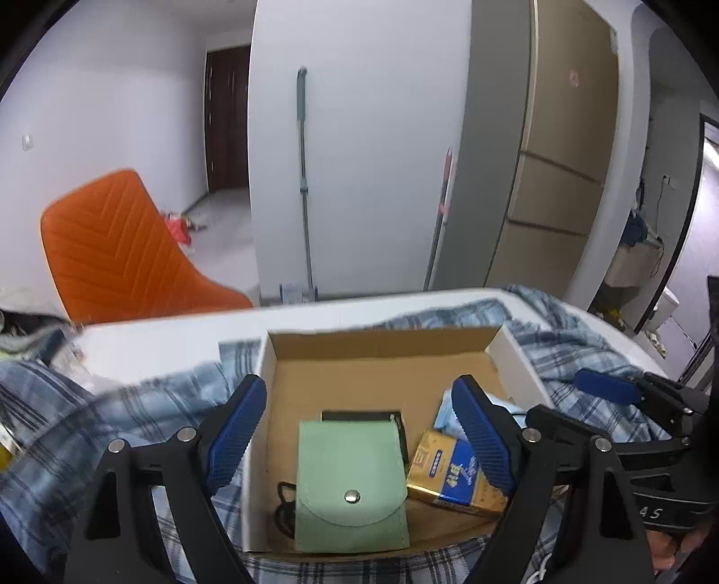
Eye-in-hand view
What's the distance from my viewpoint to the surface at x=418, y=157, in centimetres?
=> It's 111.4 centimetres away.
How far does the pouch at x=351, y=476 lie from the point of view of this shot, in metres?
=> 0.152 metres or so.
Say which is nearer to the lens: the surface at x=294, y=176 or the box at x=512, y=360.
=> Going with the box at x=512, y=360.
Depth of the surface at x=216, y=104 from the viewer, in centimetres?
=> 257.8 centimetres, roughly.
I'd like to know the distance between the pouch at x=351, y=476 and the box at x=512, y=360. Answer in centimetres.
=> I'd say 19.3 centimetres.
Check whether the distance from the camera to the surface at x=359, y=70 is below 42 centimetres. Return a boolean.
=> false
